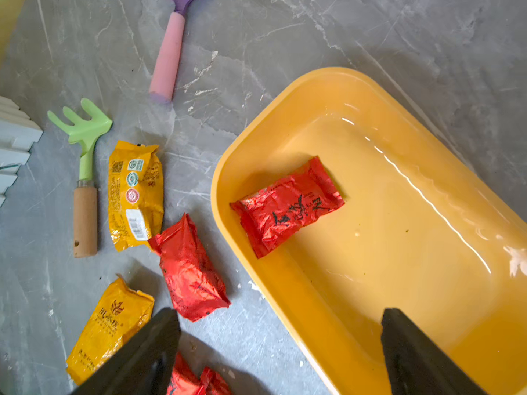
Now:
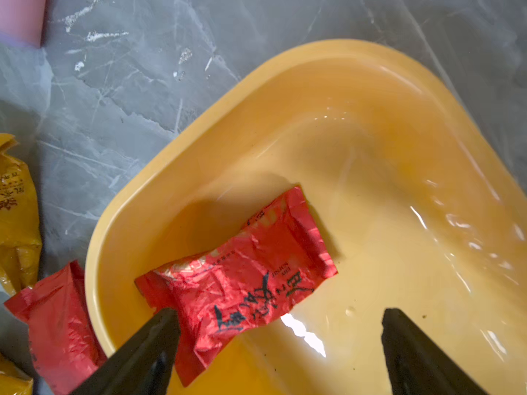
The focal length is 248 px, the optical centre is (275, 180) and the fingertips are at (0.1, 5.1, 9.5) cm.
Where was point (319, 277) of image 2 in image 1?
[332, 204]
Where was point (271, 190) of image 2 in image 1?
[301, 161]
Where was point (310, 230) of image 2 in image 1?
[325, 180]
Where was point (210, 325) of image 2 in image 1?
[270, 223]
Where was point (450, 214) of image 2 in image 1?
[411, 162]
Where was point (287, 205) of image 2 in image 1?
[310, 166]
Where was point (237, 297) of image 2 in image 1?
[284, 207]
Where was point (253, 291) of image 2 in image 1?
[293, 204]
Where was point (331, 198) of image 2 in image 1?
[337, 161]
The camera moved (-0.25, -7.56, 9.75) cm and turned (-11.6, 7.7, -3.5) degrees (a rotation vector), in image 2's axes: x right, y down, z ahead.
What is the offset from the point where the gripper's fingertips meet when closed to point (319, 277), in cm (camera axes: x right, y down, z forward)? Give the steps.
Same point in image 1: (332, 204)
Lens distortion: small
With the camera's turn undone = (332, 204) rotated by (11.6, -7.7, 3.5) degrees = (298, 156)
Disparity in y = 156 - 277 = -121 px
Pixels from centre = 156 - 180 = -24 px
Depth = (focal length * move down - pixels from centre * move ahead) / disparity = (248 * (-7.56) - (-24) * 9.75) / (-121) = (-1874.88 - (-234)) / (-121) = -1640.88 / (-121) = 13.6 cm
Right of the camera ~ 2.4 cm
Down from the camera ~ 5.0 cm
Offset = (right, down, depth) - fingertips = (2.4, 5.0, 13.6) - (0.1, 5.1, 9.5) = (2.3, -0.1, 4.1) cm
Between the fingers? no
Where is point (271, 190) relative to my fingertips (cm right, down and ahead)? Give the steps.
Same point in image 1: (301, 161)
Lens distortion: small
With the camera's turn undone = (301, 161) rotated by (11.6, -7.7, 3.5) degrees = (271, 110)
Disparity in y = 110 - 190 = -80 px
Pixels from centre = 110 - 180 = -70 px
Depth = (focal length * move down - pixels from centre * move ahead) / disparity = (248 * (-7.56) - (-70) * 9.75) / (-80) = (-1874.88 - (-682.5)) / (-80) = -1192.38 / (-80) = 14.9 cm
Right of the camera = (x - centre x) * depth / focal length = (271 - 275) * 14.9 / 248 = -0.2 cm
Down from the camera = (y - centre y) * depth / focal length = (190 - 180) * 14.9 / 248 = 0.6 cm
Offset = (right, down, depth) - fingertips = (-0.2, 0.6, 14.9) - (0.1, 5.1, 9.5) = (-0.3, -4.5, 5.4) cm
Between the fingers? no
